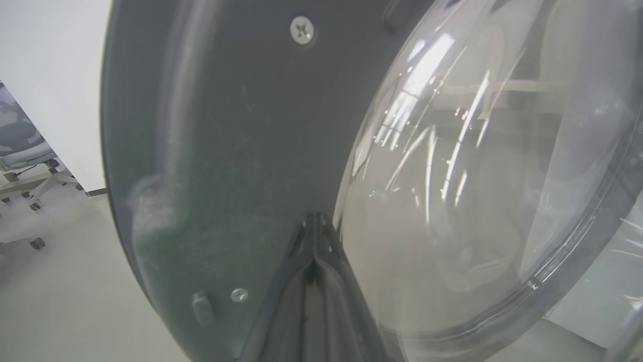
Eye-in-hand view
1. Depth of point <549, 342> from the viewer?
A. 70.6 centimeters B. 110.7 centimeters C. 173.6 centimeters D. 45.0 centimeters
D
